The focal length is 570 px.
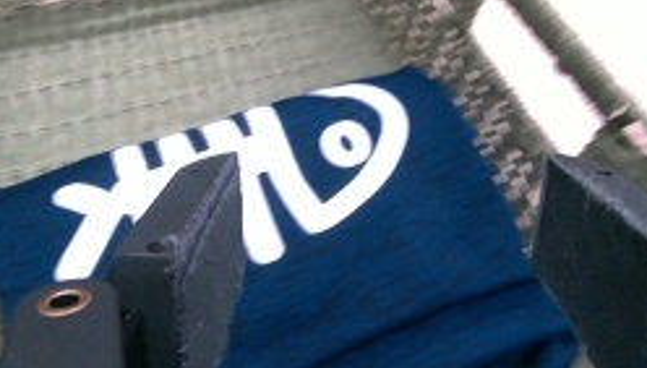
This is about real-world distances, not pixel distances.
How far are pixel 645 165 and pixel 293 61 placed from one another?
20.7 cm

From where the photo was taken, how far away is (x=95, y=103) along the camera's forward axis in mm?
307

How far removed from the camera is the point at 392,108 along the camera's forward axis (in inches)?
10.42

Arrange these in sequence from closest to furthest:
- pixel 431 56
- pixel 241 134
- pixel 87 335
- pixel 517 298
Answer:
pixel 87 335 → pixel 517 298 → pixel 241 134 → pixel 431 56

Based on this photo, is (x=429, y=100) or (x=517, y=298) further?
(x=429, y=100)

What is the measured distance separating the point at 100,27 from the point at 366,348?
24.7 cm

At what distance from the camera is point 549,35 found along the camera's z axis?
21.5 centimetres

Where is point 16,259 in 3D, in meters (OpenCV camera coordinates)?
(-0.112, 0.028, 0.211)

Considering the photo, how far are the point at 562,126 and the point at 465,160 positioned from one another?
11.8cm

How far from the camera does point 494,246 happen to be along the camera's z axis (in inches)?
9.24

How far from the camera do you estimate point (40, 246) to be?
0.213m

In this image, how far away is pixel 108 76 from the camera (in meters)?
0.317

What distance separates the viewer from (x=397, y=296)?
223mm

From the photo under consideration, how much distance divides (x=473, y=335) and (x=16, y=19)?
0.306m

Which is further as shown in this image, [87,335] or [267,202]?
[267,202]

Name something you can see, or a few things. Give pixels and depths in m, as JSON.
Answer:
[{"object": "cloth", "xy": [337, 291], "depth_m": 0.223}]

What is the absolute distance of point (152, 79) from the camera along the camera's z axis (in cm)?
32.0

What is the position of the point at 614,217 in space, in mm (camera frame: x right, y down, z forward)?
(41, 5, 78)
